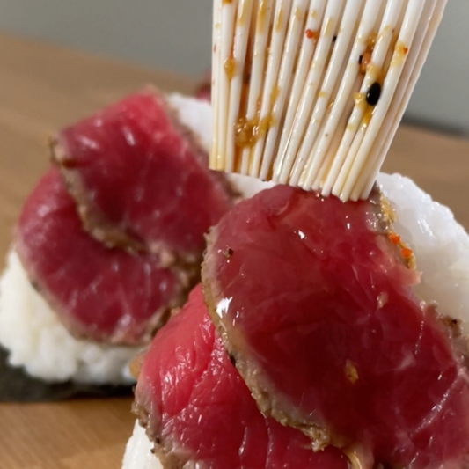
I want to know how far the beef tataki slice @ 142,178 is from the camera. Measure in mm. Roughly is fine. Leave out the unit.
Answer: 276
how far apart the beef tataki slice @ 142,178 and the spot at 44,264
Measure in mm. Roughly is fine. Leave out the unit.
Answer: 37
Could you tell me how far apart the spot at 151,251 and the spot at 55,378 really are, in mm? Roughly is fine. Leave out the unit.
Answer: 46
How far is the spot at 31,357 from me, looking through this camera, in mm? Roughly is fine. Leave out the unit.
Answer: 280
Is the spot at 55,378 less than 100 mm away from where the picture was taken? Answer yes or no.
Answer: No.
